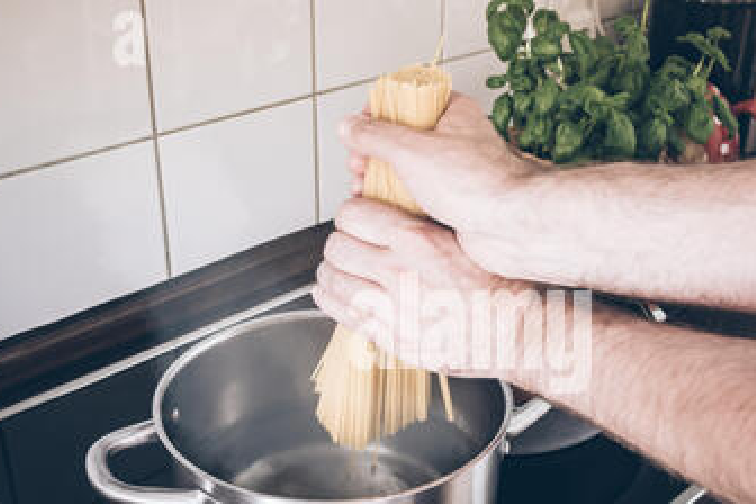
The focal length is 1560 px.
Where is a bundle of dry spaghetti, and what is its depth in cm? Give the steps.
Pixel: (349, 356)
Edges: (363, 446), (412, 68)
Apparent span = √((412 - 363)² + (446 - 68)²) = 381 px
True span ≈ 26.2 cm
Distance from the camera = focal length × true span / apparent span = 1560 × 26.2 / 381 = 107.3 cm
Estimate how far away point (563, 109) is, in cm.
116.5
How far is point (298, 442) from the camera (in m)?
1.138
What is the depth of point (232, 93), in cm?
123.6
